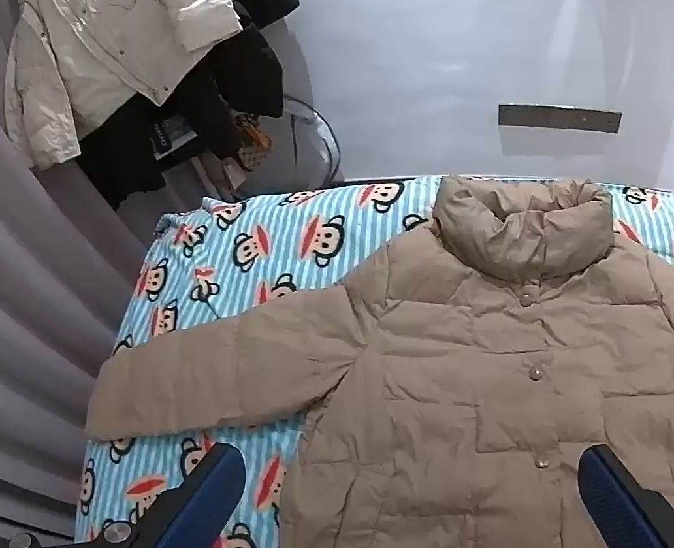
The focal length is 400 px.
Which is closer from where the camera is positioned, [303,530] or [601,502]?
[601,502]

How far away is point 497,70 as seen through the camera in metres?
1.063

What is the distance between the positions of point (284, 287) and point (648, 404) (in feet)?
1.630

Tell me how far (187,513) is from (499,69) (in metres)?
1.314

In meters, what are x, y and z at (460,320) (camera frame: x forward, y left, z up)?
(0.456, -0.145, -0.054)

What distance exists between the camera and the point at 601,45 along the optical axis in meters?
0.868

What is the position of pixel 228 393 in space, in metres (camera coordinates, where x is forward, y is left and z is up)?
(0.473, 0.139, -0.143)

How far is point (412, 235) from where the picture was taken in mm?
505

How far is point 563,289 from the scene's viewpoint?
0.446 metres

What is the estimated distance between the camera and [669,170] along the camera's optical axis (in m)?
1.090

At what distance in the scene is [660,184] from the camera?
1152 mm

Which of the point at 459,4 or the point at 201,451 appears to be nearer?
the point at 201,451

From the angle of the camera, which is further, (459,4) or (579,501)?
(459,4)

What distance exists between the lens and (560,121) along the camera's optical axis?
1.132m

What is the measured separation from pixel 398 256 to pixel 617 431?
330 millimetres

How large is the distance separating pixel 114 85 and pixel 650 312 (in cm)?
103.1

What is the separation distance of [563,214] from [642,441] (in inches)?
11.44

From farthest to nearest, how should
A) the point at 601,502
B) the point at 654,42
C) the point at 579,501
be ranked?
the point at 654,42
the point at 579,501
the point at 601,502

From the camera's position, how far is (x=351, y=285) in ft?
1.682

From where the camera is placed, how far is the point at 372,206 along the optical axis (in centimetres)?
58.5

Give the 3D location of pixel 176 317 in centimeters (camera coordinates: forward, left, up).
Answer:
(59.3, 25.3, -6.1)

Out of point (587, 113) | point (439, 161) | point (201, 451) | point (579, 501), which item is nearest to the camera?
point (579, 501)

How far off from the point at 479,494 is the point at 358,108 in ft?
4.121
